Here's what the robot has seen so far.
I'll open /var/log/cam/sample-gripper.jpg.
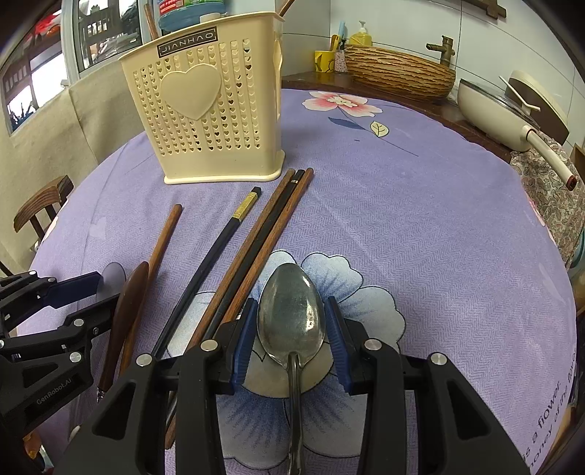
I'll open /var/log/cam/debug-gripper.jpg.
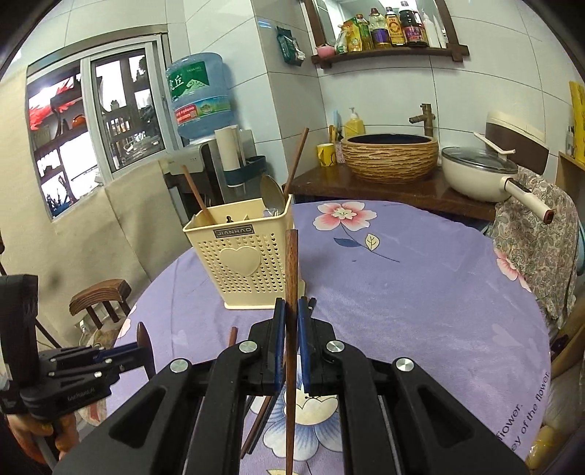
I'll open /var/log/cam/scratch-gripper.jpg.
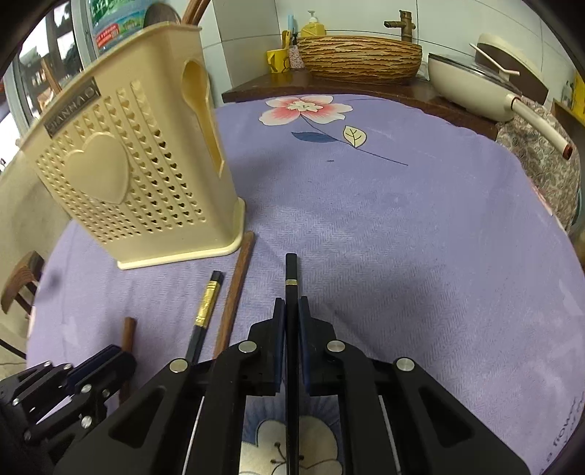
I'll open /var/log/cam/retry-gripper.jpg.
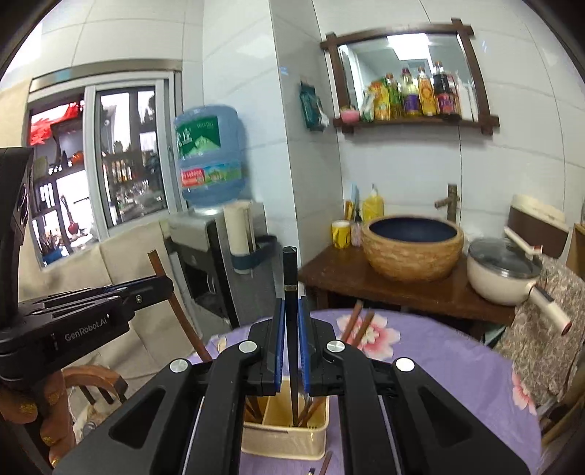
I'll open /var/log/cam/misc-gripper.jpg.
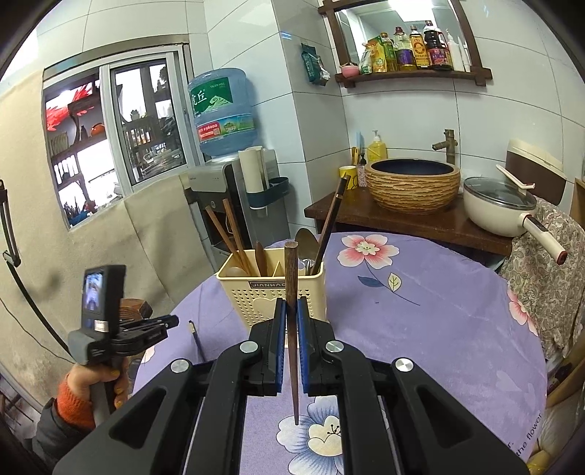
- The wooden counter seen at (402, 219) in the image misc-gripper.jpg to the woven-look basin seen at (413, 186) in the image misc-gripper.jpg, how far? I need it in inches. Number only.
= 4.7
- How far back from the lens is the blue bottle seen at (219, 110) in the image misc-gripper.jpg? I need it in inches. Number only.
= 28.8
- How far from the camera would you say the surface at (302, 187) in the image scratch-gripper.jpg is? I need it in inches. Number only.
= 7.8
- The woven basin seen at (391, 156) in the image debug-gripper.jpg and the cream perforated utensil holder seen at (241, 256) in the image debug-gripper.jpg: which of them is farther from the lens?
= woven basin
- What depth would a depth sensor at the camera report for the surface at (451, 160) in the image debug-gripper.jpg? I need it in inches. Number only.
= 19.8
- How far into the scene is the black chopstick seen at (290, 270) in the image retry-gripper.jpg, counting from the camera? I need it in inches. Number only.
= 4.5
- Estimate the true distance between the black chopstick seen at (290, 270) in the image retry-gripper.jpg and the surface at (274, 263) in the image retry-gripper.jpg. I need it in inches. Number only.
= 34.2
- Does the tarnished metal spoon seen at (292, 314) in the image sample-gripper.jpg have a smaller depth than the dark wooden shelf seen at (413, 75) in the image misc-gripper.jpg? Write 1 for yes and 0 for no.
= 1
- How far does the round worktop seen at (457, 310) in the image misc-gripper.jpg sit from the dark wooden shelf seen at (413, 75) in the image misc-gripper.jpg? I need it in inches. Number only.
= 37.9
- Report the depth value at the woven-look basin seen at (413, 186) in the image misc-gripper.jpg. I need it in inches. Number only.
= 23.9
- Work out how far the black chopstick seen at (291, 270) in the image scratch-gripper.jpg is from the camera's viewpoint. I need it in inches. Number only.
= 5.6
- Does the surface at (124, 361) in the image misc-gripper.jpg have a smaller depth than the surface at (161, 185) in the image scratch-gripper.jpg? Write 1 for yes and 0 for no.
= 0
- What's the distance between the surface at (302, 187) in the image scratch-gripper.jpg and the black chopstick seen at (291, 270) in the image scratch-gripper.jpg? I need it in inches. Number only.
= 3.5
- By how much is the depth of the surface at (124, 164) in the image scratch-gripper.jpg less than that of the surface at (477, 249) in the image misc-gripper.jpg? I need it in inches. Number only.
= 16.9
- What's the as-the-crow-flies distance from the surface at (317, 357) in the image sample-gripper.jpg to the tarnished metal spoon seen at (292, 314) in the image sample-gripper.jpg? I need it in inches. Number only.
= 1.1
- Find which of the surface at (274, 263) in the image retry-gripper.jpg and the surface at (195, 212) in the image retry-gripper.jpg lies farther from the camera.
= surface at (274, 263) in the image retry-gripper.jpg
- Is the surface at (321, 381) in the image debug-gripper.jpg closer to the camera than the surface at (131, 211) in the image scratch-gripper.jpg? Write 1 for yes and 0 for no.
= 1
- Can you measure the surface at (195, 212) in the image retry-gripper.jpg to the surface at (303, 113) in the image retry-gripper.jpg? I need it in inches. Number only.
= 22.8
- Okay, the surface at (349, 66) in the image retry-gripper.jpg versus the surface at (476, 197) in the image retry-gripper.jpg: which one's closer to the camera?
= surface at (476, 197) in the image retry-gripper.jpg
